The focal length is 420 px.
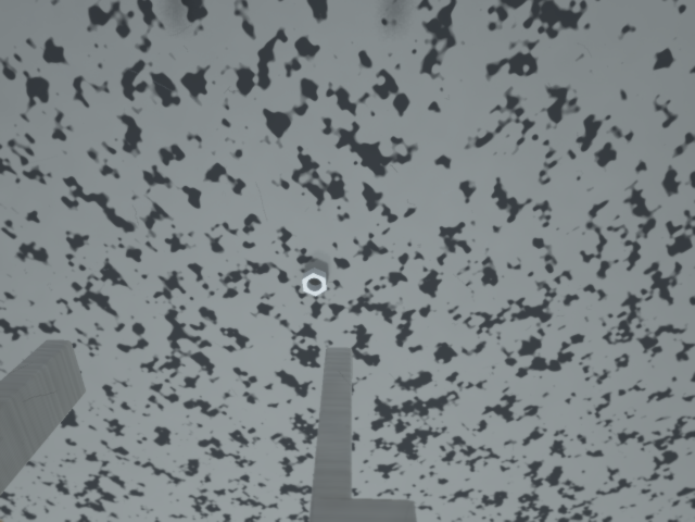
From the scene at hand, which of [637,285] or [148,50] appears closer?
[148,50]

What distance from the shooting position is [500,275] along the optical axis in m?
0.237

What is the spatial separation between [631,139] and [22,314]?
34.7cm

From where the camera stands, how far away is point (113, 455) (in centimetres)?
30.6

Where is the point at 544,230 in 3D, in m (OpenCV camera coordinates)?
(0.105, -0.017, 0.225)

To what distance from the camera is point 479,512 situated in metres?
0.334

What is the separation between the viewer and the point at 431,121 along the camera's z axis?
200 millimetres

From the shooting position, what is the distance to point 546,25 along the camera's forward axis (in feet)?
0.596

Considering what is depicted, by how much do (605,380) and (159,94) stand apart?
0.307m

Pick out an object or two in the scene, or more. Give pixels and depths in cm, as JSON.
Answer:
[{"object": "nut", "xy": [311, 287], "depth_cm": 23.7}]

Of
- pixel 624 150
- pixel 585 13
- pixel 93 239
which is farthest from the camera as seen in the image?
pixel 93 239

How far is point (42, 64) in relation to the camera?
0.190m

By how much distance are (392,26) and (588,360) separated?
226mm

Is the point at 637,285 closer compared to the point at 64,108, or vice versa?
the point at 64,108

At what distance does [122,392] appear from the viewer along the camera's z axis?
0.914 feet

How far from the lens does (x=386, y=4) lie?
0.586 ft

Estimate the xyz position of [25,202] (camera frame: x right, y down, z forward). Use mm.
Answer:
(-168, -30, 220)

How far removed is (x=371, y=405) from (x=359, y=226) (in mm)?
129
